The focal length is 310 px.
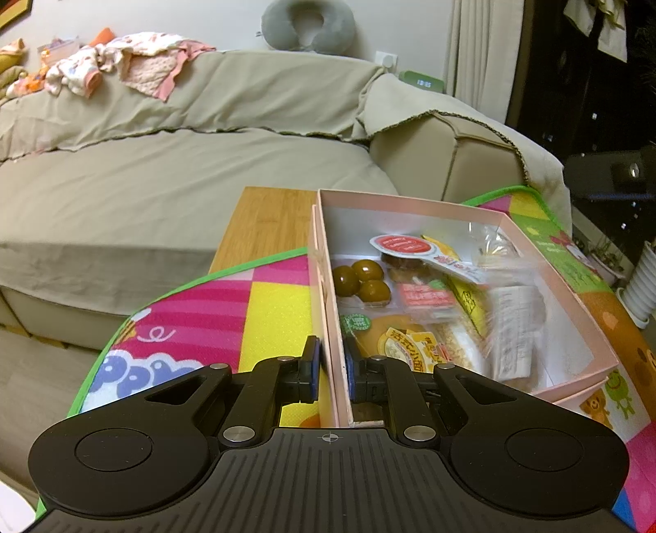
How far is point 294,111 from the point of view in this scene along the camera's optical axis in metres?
0.900

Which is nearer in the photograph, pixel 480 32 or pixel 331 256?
pixel 331 256

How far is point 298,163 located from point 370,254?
0.489 meters

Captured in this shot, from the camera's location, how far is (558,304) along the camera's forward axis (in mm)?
194

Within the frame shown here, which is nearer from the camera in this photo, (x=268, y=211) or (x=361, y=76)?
(x=268, y=211)

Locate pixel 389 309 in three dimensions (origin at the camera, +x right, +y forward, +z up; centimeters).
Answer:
(4.4, 21.7, -2.7)

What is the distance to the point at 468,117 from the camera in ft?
1.421

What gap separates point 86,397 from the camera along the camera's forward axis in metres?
0.145

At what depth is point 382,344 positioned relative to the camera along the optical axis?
18.3 cm

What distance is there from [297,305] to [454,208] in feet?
0.548

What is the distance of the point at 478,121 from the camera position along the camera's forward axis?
1.398 ft

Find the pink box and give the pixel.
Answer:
[334,328]

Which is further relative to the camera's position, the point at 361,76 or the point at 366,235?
the point at 361,76

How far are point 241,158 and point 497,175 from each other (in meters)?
0.549

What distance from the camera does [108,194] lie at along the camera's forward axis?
51.8 centimetres

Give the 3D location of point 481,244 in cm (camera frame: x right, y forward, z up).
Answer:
(15.2, 28.0, 2.7)

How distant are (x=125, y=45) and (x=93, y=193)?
2.053 ft

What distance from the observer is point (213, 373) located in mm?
84
